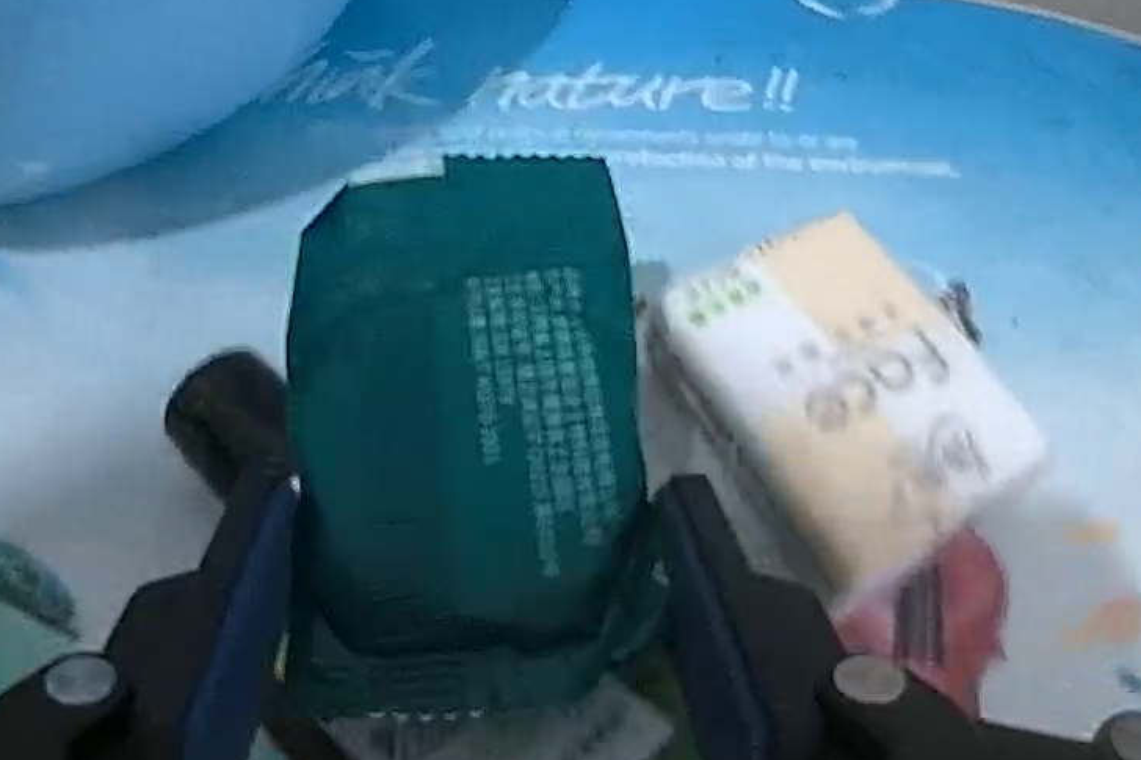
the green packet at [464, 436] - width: 4cm
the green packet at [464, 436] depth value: 11cm
